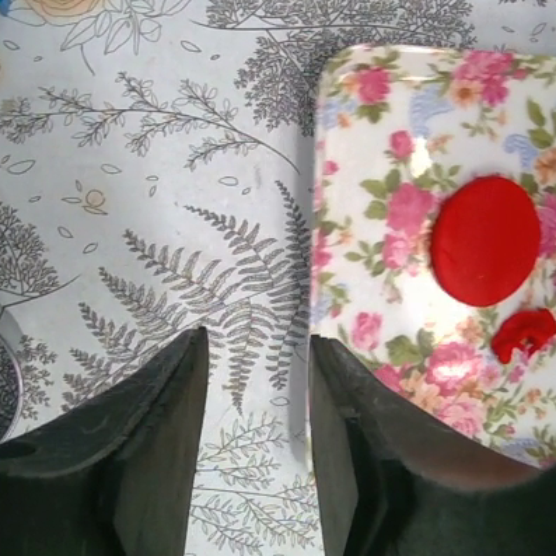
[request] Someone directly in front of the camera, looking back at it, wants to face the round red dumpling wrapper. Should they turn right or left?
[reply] left
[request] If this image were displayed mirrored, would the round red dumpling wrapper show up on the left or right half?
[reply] left
